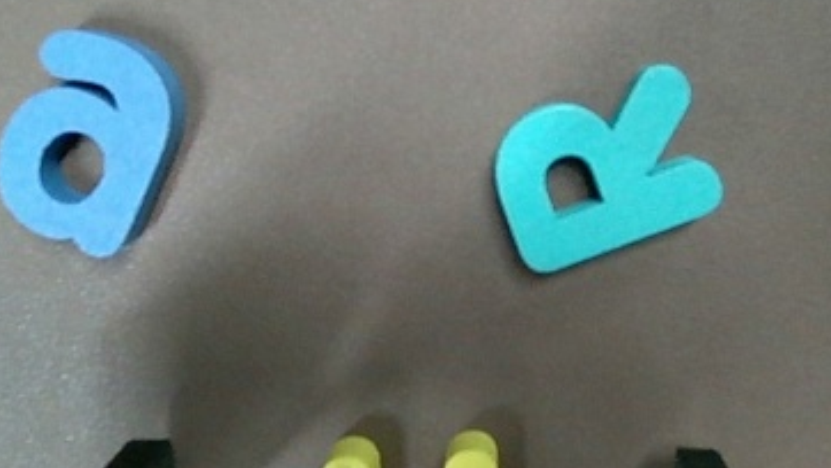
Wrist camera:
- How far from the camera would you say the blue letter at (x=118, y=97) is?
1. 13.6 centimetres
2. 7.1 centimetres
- 1.
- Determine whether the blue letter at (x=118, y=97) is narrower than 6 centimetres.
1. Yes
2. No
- 1.
